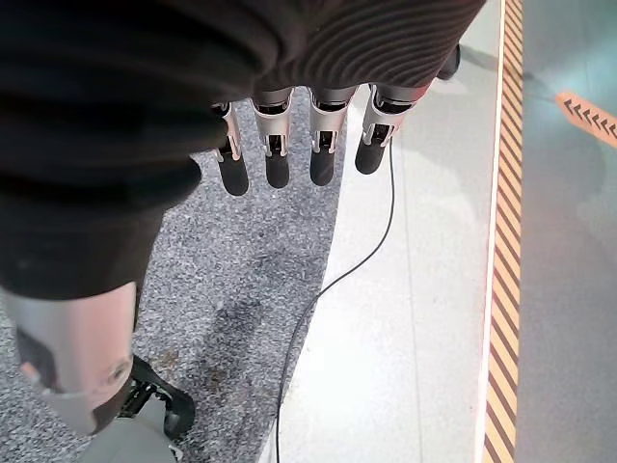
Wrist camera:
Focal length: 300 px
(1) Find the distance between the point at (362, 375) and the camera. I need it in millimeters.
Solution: About 585 mm.
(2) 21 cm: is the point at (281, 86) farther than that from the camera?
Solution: No.
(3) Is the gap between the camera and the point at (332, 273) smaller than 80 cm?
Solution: Yes.
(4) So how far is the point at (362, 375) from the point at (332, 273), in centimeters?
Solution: About 20 cm.
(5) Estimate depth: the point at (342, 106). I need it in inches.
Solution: About 5 in.
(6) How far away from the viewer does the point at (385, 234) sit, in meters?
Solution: About 0.70 m.
